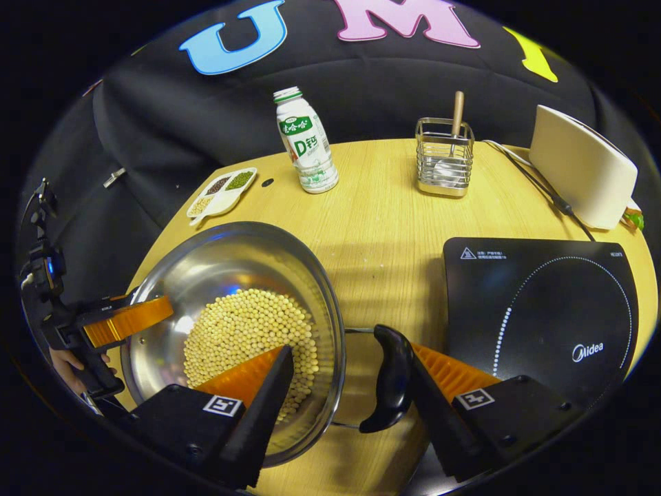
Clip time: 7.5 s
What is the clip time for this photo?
The clip time is 7.5 s.
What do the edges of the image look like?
The edges are dark and curved, as if seen through a fisheye lens.
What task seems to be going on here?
Robot grippers seem to be handling a metal pan by its black handle.
Can you tell if the spot at (432, 128) is more than 100 cm away from the camera? Yes or no?
no
The white bottle at (306, 141): how much farther than the spot at (179, 339)?
8.3 cm
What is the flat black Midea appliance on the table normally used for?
Heating pots and pans for cooking
How far is the spot at (444, 379) from where the picture was taken?
8.2 cm
I need the actual distance from the spot at (179, 339) to the white bottle at (306, 141), not the on-screen one.
33.6 cm
